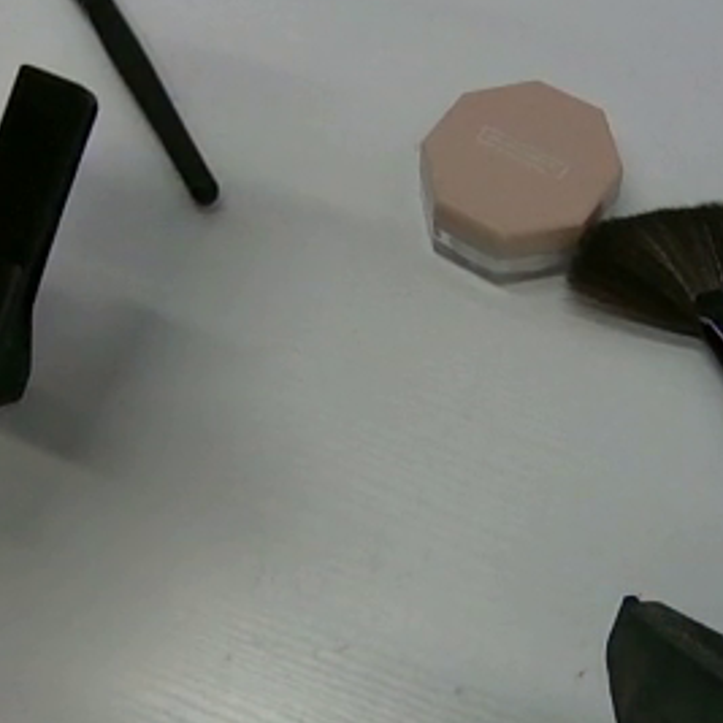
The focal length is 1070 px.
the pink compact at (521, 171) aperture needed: 6.5 centimetres
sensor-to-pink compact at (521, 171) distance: 35.3 centimetres
